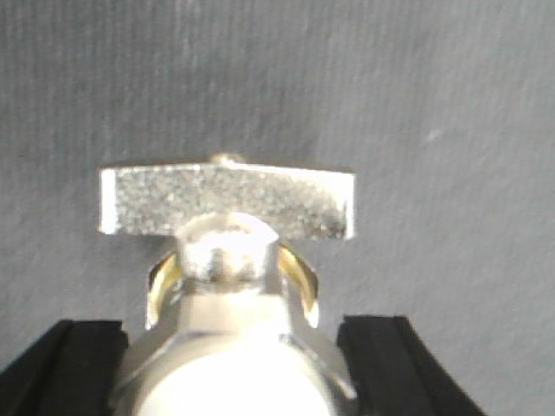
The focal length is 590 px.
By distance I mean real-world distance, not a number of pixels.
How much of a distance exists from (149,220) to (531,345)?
13.3 centimetres

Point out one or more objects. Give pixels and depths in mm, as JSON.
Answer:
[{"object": "silver valve", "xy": [226, 200], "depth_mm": 106}]

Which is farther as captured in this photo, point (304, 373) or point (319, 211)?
point (319, 211)

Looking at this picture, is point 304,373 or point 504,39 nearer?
point 304,373

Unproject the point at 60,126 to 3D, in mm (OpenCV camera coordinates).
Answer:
(-56, -21, 149)

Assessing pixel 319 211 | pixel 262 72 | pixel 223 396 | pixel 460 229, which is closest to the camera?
pixel 223 396

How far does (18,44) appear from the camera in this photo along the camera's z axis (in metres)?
0.14

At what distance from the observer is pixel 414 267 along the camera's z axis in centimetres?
17.7

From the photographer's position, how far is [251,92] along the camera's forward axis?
154mm

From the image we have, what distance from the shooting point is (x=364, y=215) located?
0.551 ft

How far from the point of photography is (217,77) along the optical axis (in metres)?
0.15

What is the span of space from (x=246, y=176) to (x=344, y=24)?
0.215ft

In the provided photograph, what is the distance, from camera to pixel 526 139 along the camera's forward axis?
0.17 m

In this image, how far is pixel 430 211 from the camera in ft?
0.56

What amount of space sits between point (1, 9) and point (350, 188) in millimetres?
96

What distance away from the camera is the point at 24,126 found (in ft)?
0.48

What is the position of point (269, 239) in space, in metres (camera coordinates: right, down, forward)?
(-0.001, 0.005, 0.104)

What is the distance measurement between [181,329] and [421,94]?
0.324 feet
